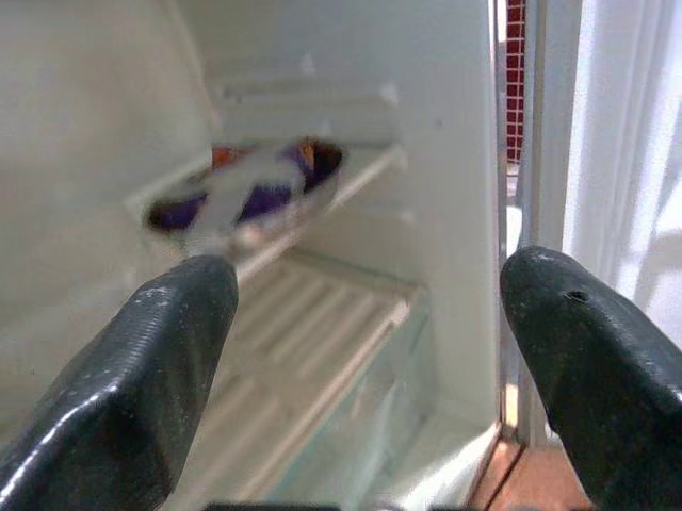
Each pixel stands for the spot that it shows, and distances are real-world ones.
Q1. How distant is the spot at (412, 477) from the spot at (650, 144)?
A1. 463 millimeters

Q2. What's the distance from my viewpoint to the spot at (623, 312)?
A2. 67 millimeters

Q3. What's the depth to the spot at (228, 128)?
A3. 530 millimeters

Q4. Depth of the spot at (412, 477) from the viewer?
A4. 545 millimeters

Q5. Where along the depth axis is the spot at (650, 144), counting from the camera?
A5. 254 millimeters

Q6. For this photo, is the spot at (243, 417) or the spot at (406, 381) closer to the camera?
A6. The spot at (243, 417)

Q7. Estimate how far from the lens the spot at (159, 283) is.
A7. 78 millimeters

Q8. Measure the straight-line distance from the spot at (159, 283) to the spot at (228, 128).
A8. 493 millimeters

